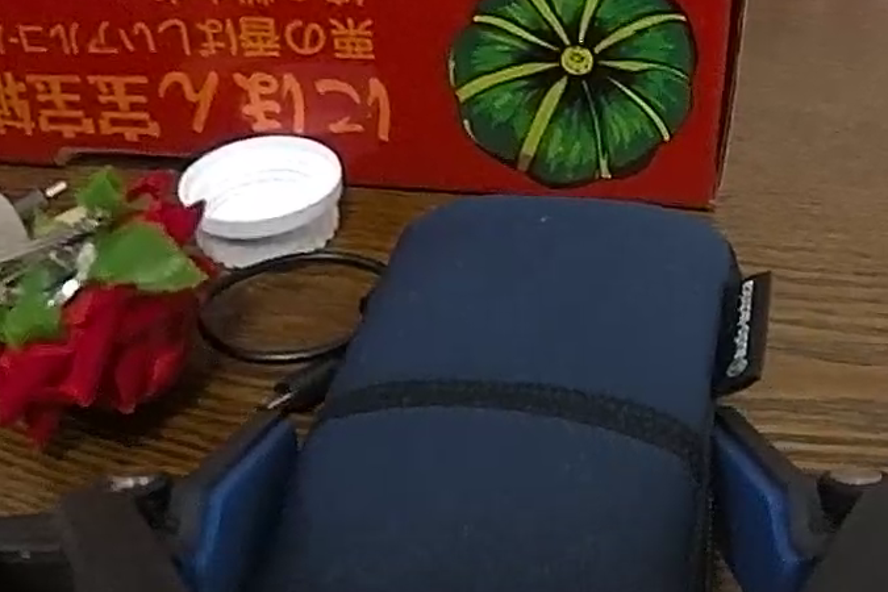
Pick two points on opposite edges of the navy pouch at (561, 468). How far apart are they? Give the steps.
Actual size: about 5.1 cm
Edge pixels: (312, 428), (708, 492)
Size in pixels = sqrt((708 - 312)^2 + (492 - 428)^2) = 401 px
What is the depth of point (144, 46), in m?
0.244
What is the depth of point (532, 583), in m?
0.103
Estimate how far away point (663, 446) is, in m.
0.117
